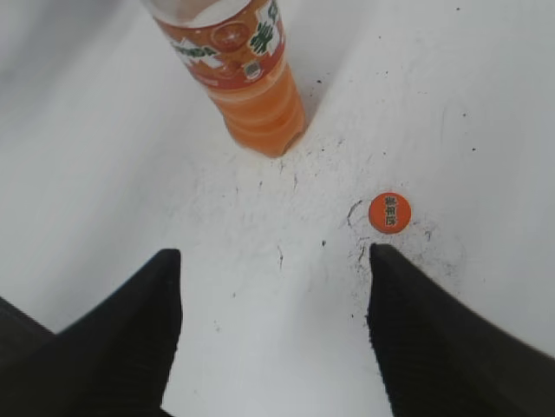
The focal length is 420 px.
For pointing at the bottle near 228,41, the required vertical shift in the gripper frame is up.
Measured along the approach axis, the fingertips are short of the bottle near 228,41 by 10.8 centimetres.
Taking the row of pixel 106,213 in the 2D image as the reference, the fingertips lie below it.
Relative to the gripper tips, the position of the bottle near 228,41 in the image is higher.
